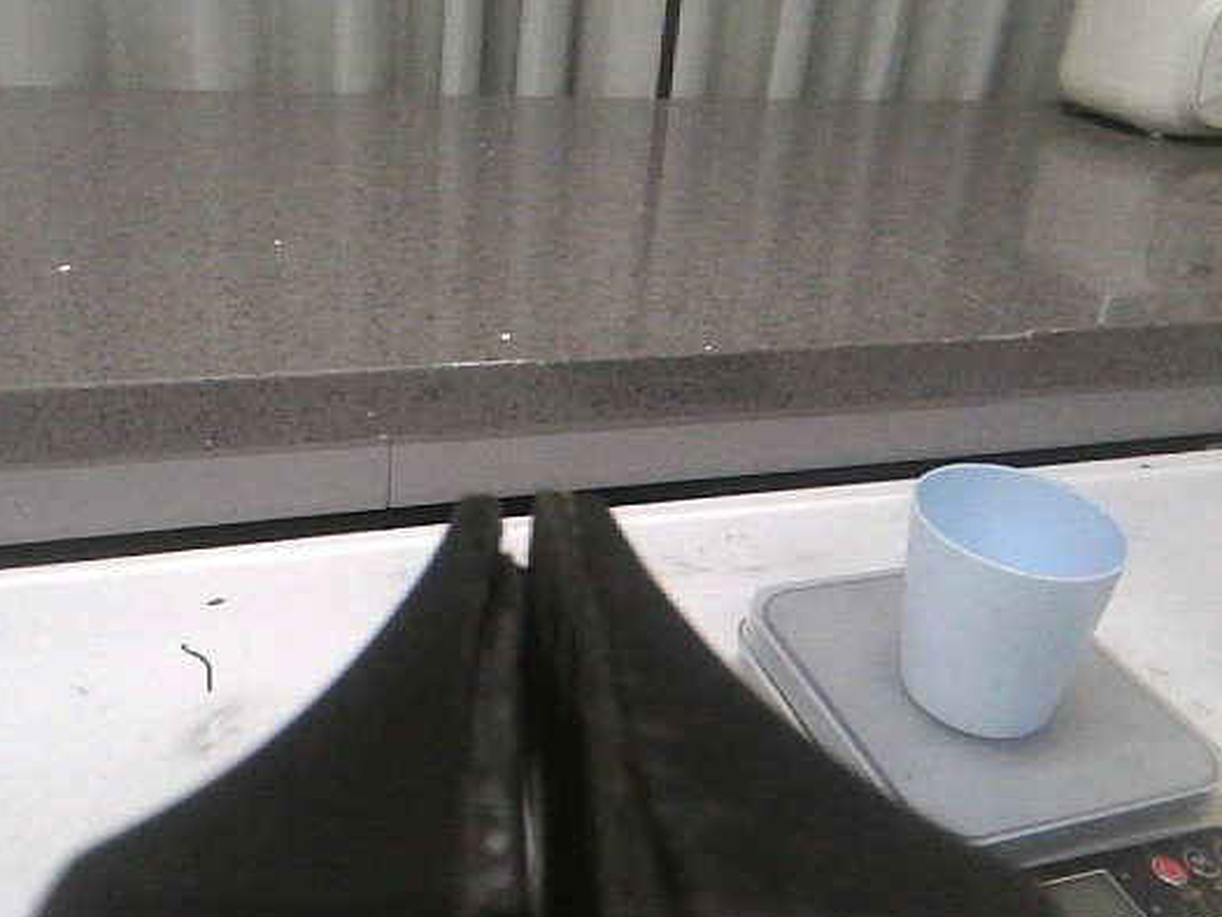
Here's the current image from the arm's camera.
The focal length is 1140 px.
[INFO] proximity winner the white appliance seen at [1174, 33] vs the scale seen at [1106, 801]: the scale
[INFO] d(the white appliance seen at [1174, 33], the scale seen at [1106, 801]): 97.2 cm
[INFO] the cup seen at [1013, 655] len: 10.0 cm
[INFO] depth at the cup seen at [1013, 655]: 41.0 cm
